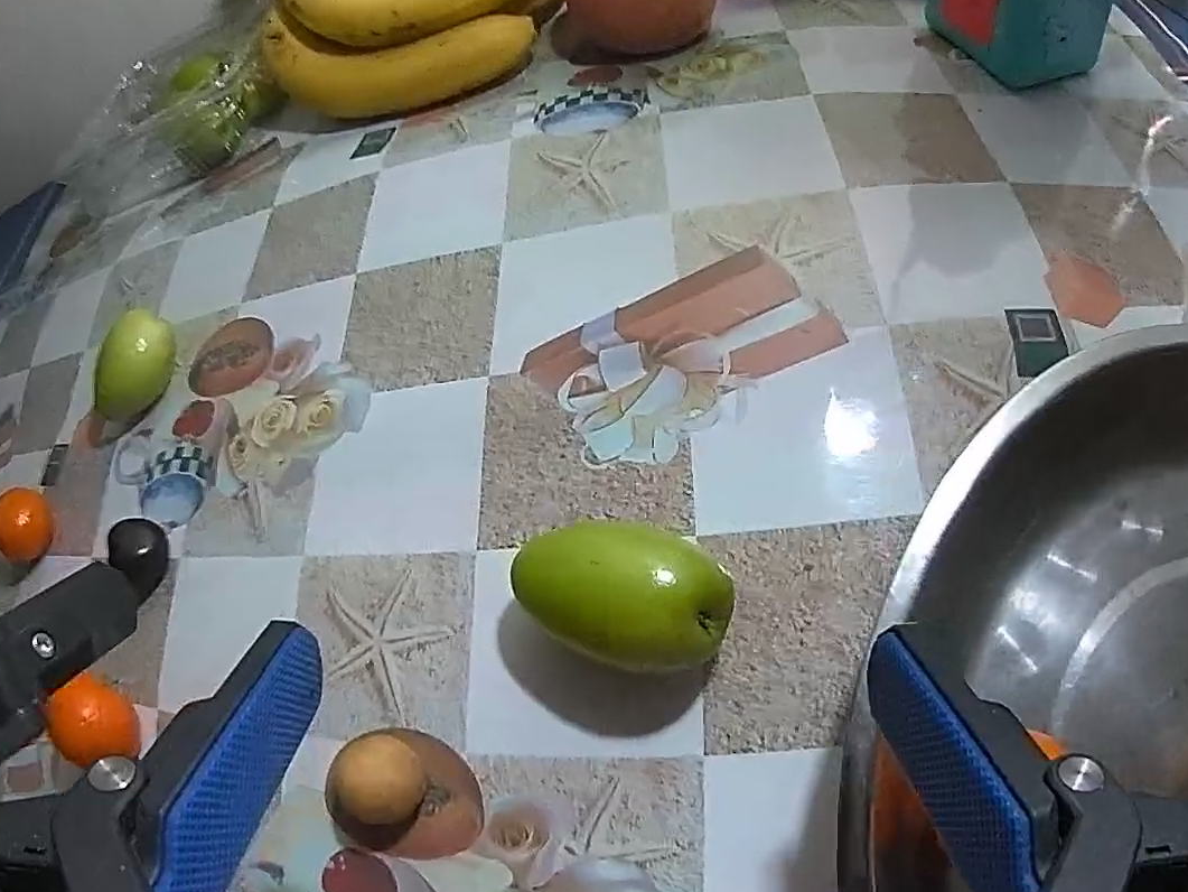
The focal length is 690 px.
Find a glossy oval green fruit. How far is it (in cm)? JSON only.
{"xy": [621, 594], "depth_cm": 15.7}
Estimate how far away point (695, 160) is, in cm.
25.6
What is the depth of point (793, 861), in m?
0.15
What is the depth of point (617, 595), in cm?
15.8
